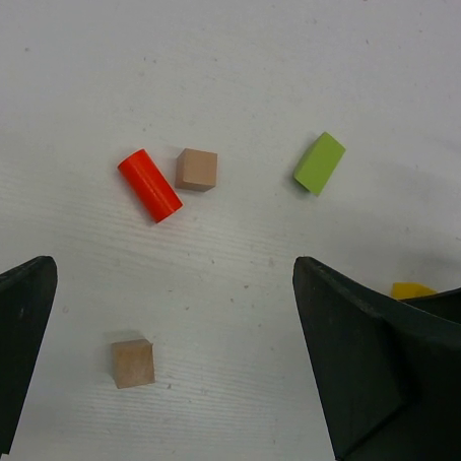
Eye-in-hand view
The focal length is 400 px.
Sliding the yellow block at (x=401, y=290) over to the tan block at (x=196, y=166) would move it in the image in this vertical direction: up.
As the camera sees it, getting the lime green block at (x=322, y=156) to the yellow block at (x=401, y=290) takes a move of 76 mm right, 115 mm down and 18 mm forward.
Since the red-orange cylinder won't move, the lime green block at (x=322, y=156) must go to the left in the image to meet it.
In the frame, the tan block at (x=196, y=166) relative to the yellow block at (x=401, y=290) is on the left.
